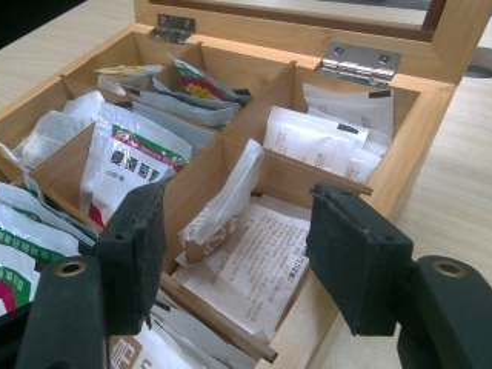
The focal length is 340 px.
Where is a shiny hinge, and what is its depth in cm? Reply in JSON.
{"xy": [360, 65], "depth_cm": 17.7}
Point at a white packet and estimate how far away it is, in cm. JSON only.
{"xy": [211, 226], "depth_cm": 12.3}
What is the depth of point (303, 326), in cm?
9.9
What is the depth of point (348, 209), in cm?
8.0
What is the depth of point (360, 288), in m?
0.071
